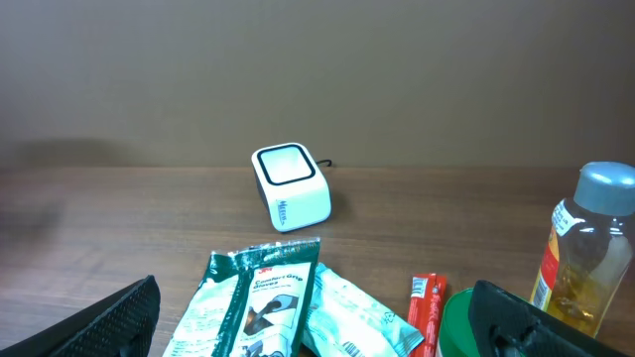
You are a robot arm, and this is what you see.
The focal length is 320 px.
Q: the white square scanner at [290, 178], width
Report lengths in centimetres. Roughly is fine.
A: approx. 9 centimetres
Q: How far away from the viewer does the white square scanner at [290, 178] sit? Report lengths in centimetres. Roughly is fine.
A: approx. 45 centimetres
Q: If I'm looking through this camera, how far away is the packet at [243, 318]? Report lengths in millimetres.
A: approx. 286 millimetres
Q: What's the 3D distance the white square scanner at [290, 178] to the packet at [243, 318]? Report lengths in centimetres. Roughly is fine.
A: approx. 21 centimetres
